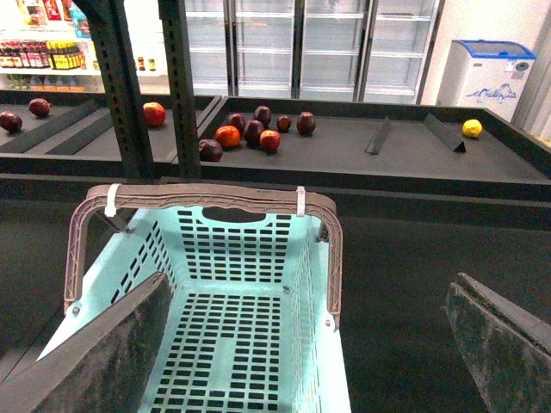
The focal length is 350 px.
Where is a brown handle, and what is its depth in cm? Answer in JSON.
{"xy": [153, 197], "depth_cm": 35.2}
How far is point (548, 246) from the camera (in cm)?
78.7
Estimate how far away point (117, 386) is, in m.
0.074
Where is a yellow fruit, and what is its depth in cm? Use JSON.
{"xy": [471, 126], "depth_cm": 135.6}
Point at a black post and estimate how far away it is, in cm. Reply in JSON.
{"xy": [170, 29], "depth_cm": 71.0}
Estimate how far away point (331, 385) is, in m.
0.302
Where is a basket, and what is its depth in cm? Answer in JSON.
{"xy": [251, 343], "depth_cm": 55.0}
